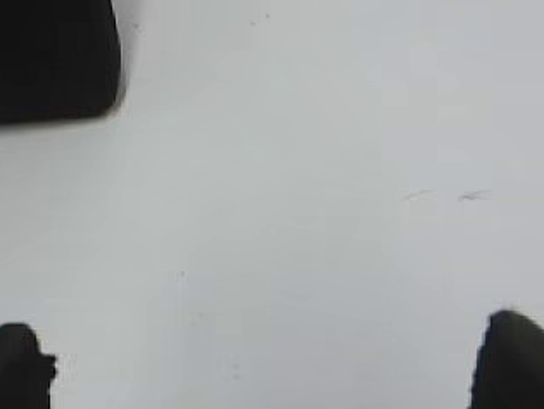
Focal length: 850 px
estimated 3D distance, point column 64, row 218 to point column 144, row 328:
6 centimeters
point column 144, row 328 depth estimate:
35 centimeters
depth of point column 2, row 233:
36 centimeters
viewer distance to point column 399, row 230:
38 centimeters
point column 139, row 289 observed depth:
36 centimeters
